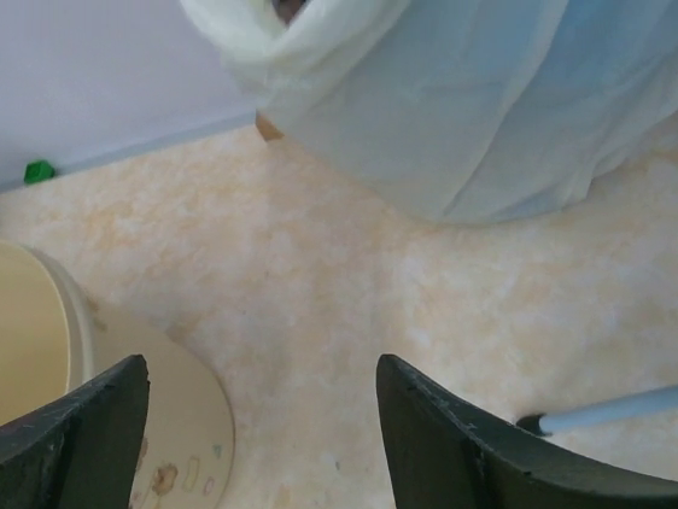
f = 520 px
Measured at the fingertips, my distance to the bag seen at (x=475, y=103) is 0.150m.
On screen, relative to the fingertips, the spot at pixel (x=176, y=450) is lower.
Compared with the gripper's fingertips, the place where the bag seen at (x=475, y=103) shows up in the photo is higher.
